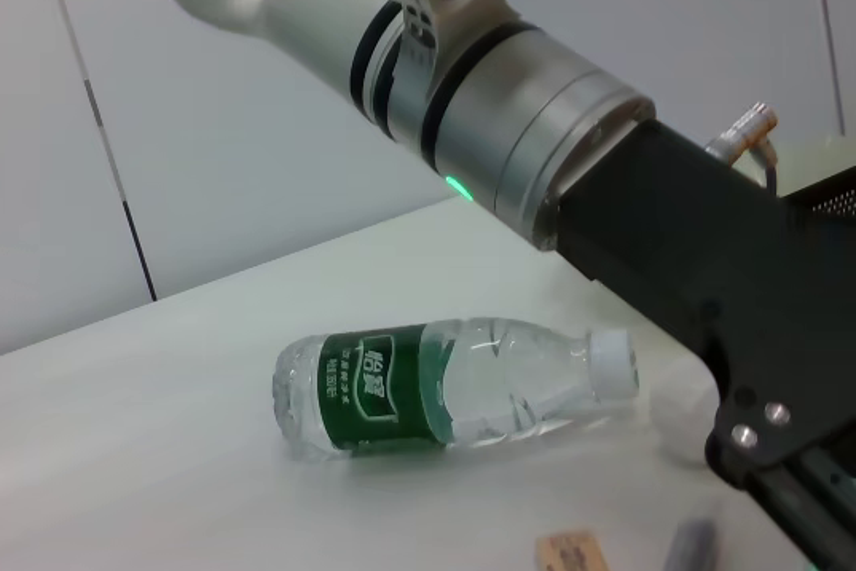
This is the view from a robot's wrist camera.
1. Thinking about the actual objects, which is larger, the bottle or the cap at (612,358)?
The bottle
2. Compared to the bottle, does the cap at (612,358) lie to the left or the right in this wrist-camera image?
Right
